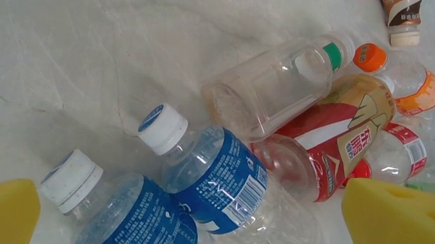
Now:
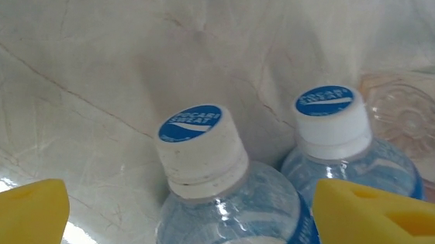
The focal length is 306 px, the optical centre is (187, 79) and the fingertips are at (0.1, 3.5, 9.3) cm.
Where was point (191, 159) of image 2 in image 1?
[56, 186]
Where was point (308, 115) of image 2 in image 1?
[140, 131]
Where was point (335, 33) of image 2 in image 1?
[164, 70]
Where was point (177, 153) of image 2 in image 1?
[47, 187]
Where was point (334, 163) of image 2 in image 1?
[171, 152]
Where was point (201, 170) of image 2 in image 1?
[65, 190]
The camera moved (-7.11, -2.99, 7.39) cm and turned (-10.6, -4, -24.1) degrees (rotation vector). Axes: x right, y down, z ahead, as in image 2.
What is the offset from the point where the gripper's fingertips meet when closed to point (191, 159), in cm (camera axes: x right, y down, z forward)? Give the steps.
In image 1: (56, 186)
Lens distortion: small
Corrected for the turn = (56, 186) rotated by (10.6, 4, 24.1) degrees = (65, 71)
Disparity in x = 65 − 191 = -126 px
Pixels from centre = 65 − 187 = -122 px
Depth = (focal length × move right − pixels from centre × move ahead) ÷ disparity = (306 × (-7.11) − (-122) × 7.39) ÷ (-126) = (-2175.66 − (-901.58)) ÷ (-126) = -1274.08 ÷ (-126) = 10.1 cm
Right of the camera = (x − centre x) × depth ÷ focal length = (191 − 187) × 10.1 ÷ 306 = 0.1 cm
Down from the camera = (y − centre y) × depth ÷ focal length = (159 − 79) × 10.1 ÷ 306 = 2.6 cm
Offset = (right, down, depth) − fingertips = (0.1, 2.6, 10.1) − (0.1, 3.5, 9.3) = (0.0, -0.9, 0.8) cm
Between the fingers? maybe
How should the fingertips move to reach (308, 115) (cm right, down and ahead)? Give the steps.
In image 1: (140, 131)
Lens distortion: small
Corrected for the turn = (140, 131) rotated by (10.6, 4, 24.1) degrees = (156, 56)
Disparity in x = 156 − 308 = -152 px
Pixels from centre = 156 − 187 = -31 px
Depth = (focal length × move right − pixels from centre × move ahead) ÷ disparity = (306 × (-7.11) − (-31) × 7.39) ÷ (-152) = (-2175.66 − (-229.09)) ÷ (-152) = -1946.57 ÷ (-152) = 12.8 cm
Right of the camera = (x − centre x) × depth ÷ focal length = (308 − 187) × 12.8 ÷ 306 = 5.1 cm
Down from the camera = (y − centre y) × depth ÷ focal length = (115 − 79) × 12.8 ÷ 306 = 1.5 cm
Offset = (right, down, depth) − fingertips = (5.1, 1.5, 12.8) − (0.1, 3.5, 9.3) = (5.0, -2.0, 3.5) cm
Between the fingers? no
